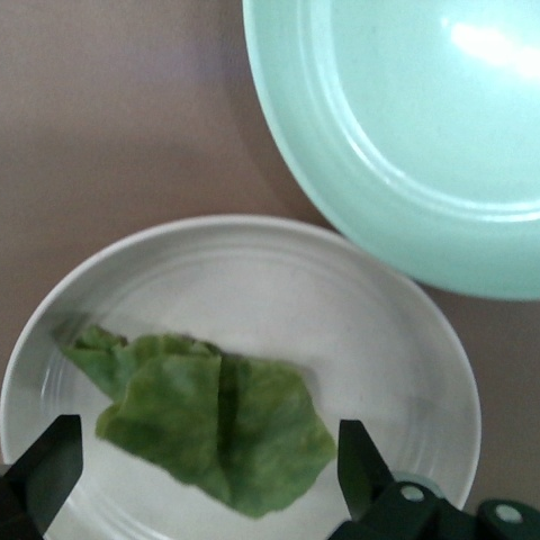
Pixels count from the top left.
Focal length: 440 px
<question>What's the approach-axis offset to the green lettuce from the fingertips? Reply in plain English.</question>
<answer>Looking down the gripper's axis, the fingertips are behind the green lettuce by 8 mm.</answer>
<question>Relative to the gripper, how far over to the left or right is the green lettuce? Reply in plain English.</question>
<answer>The arm's lateral step to align the jaws with the green lettuce is 6 mm right.</answer>
